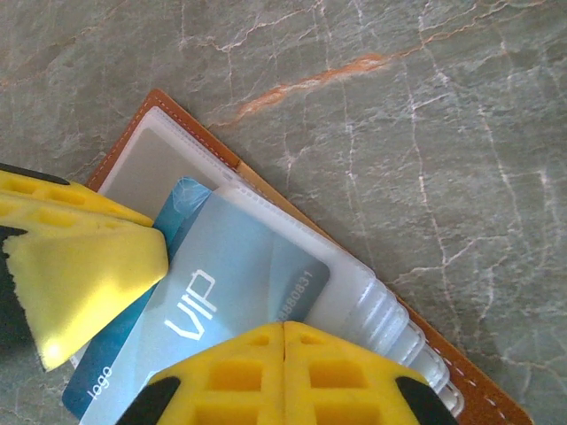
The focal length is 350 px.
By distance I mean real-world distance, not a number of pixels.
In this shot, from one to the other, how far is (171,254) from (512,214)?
0.302 ft

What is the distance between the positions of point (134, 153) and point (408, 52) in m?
0.104

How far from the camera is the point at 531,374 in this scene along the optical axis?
75mm

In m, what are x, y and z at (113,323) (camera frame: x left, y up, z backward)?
(0.054, -0.036, -0.107)

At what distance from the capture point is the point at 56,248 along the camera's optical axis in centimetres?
7.7

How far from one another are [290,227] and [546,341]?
0.210 feet

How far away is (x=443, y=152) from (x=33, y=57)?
23.6 cm

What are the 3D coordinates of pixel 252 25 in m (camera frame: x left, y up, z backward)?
(0.013, 0.070, -0.130)

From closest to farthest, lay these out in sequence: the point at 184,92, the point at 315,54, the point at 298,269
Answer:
the point at 298,269
the point at 315,54
the point at 184,92

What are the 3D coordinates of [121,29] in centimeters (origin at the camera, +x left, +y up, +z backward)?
(8.1, 8.9, -16.9)

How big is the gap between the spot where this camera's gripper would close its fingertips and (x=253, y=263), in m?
0.023

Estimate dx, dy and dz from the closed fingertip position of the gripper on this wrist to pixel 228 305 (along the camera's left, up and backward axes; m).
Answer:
(0.017, 0.008, -0.005)

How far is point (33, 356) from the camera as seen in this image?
0.255 ft

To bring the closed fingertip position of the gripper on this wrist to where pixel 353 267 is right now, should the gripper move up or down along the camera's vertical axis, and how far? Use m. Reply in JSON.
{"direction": "up", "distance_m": 0.020}

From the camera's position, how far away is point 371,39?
10.7 cm

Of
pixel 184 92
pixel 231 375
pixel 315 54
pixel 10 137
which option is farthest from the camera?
pixel 10 137

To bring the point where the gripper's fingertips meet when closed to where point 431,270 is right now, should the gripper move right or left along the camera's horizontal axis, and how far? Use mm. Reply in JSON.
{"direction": "right", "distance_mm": 36}

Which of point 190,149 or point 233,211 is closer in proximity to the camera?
point 233,211

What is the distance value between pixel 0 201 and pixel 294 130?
0.270 ft

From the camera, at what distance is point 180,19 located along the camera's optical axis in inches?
5.91

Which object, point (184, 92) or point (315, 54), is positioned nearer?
point (315, 54)

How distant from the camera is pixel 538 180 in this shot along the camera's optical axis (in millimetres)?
81

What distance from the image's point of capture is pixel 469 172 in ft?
0.288

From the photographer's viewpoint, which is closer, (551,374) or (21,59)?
(551,374)

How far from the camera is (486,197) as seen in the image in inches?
3.34

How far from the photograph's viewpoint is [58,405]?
14.1 cm
